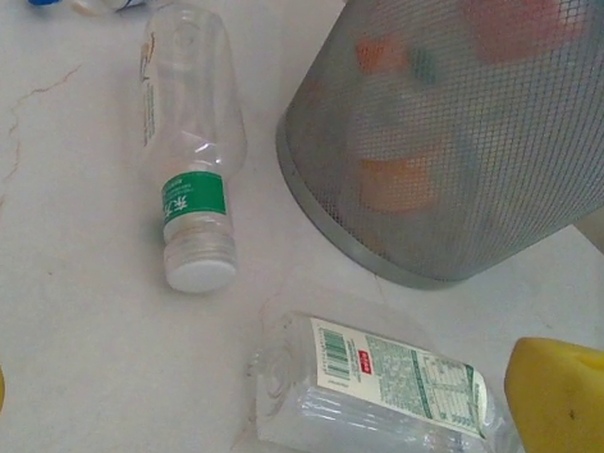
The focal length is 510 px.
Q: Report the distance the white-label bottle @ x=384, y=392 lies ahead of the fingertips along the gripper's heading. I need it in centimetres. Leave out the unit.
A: 10.2
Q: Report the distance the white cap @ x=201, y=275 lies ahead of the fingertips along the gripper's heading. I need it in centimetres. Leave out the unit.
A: 15.4
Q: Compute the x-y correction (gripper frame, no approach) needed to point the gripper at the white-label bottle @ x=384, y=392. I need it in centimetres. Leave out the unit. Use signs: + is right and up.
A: +6.5, -12.3
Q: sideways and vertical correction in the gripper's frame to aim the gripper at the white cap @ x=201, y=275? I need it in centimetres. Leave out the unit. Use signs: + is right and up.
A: -2.6, -9.3
